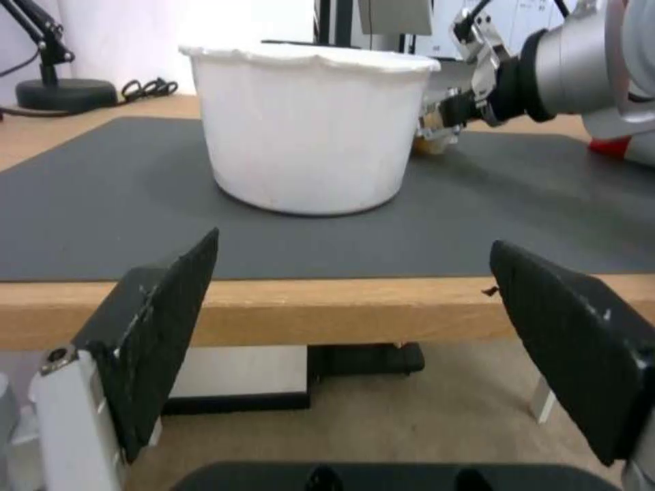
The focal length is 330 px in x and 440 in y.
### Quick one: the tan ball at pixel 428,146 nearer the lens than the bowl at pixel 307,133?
no

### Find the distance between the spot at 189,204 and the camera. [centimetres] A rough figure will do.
Its depth is about 29 cm.

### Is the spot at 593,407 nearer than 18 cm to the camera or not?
yes

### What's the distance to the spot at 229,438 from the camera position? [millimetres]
That's 1051 mm.

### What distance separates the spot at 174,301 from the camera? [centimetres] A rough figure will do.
Depth: 9 cm.

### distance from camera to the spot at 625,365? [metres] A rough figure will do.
0.07 m or so.

